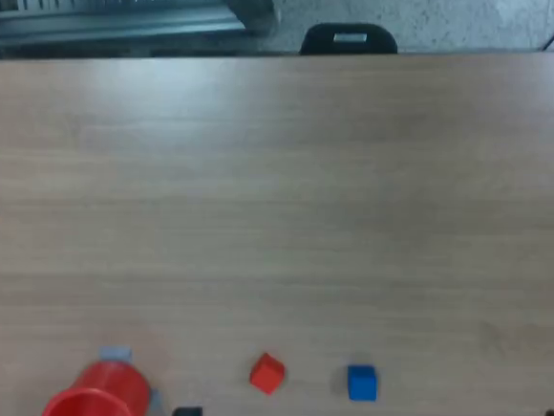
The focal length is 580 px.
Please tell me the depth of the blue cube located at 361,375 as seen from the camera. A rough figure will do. The blue cube located at 361,375 sits about 0.58 metres away.
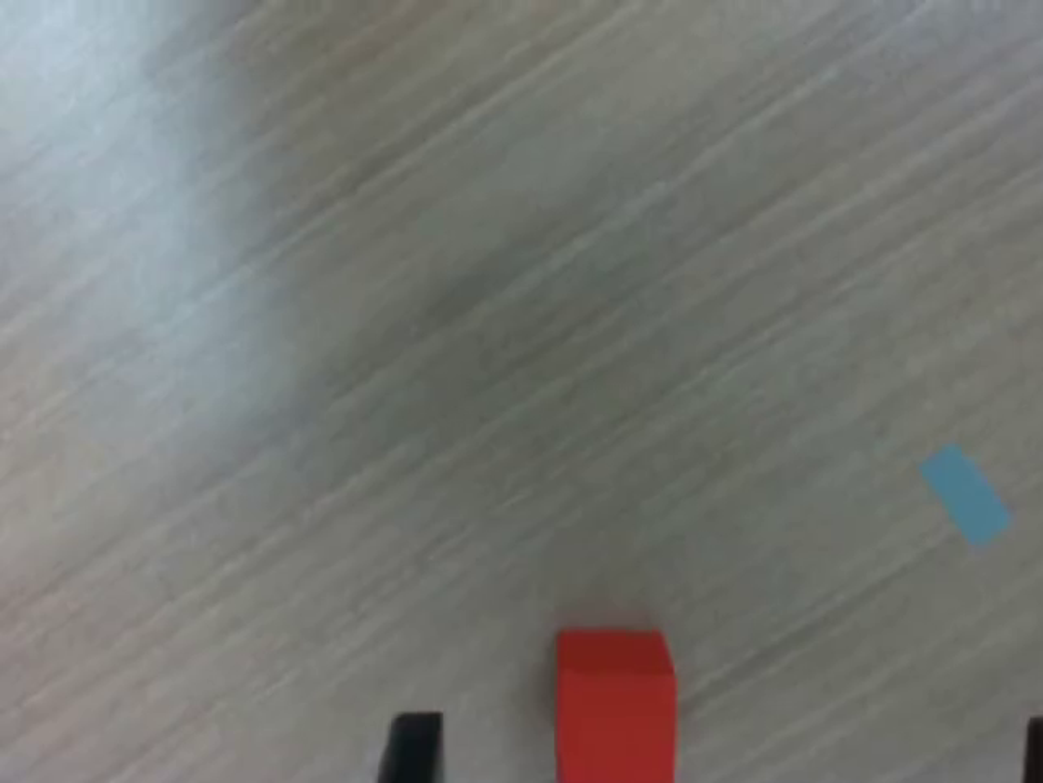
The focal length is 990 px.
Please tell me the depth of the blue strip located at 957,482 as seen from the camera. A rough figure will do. The blue strip located at 957,482 sits about 0.23 metres away.
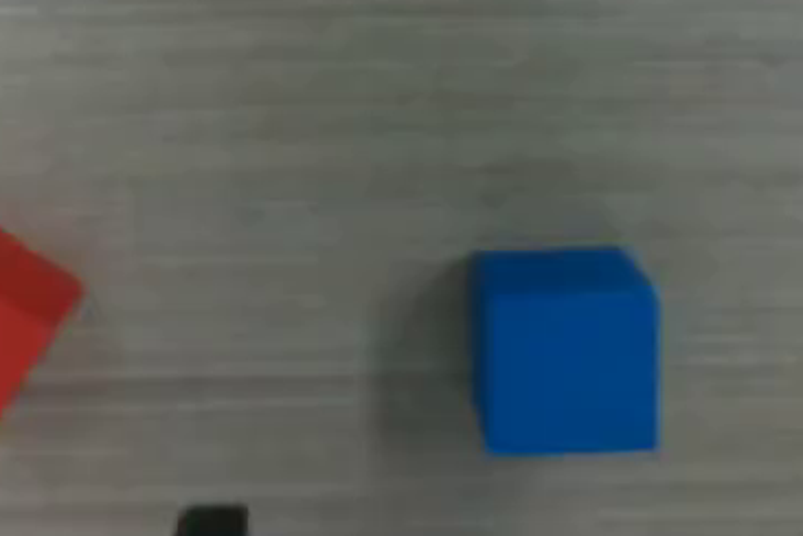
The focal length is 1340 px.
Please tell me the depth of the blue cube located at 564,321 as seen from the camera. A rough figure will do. The blue cube located at 564,321 sits about 0.20 metres away.
